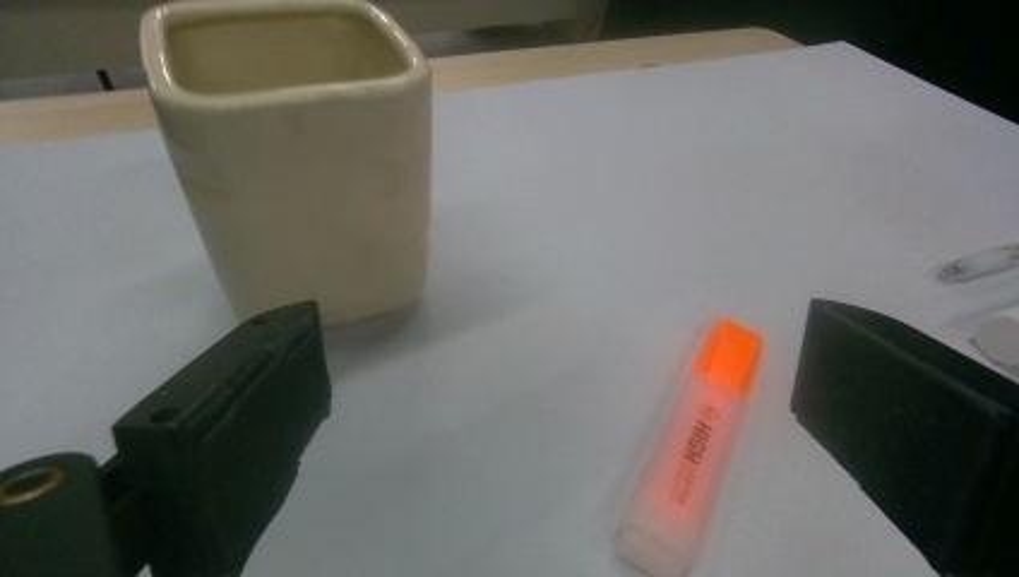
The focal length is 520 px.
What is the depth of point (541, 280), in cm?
26.2
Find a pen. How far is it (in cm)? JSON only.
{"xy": [991, 260], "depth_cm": 31.4}
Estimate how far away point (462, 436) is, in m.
0.200
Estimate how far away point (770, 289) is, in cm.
28.0
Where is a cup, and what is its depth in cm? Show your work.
Pixel: (335, 183)
Edges: (174, 163), (428, 163)
Apparent size = 428 - 174 = 254 px
Physical size: about 7.8 cm
Distance from the camera = focal length * physical size / apparent size = 520 * 7.8 / 254 = 16.0 cm
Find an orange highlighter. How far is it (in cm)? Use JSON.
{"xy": [666, 515], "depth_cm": 17.5}
